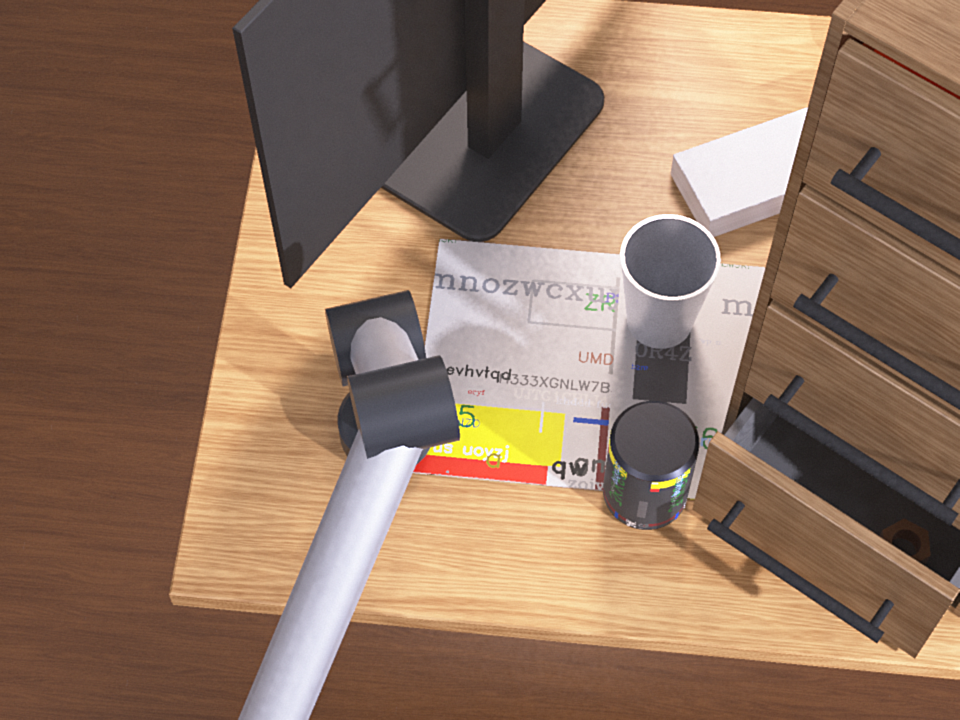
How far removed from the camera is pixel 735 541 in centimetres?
145.3

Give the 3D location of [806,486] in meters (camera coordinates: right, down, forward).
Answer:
(0.284, 0.110, 1.554)

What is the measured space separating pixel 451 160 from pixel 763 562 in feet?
1.701

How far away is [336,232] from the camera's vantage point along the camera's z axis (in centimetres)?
157.3

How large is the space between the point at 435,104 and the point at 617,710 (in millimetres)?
1109

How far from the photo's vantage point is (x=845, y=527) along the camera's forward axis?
1.389 m

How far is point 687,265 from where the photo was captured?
1610 mm

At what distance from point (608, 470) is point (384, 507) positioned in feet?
0.906

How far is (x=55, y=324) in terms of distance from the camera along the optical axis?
271.8cm

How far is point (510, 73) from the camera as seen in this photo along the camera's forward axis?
5.409 feet

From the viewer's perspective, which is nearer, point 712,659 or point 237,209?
point 712,659

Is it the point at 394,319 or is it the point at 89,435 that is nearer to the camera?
the point at 394,319

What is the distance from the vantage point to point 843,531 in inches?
54.77

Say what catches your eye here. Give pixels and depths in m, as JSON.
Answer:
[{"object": "cup", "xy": [667, 271], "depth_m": 1.629}]

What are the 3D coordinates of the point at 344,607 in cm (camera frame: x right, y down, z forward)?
(-9.9, 18.1, 130.5)

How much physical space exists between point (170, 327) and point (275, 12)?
1.495 metres

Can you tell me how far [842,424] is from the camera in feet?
4.489
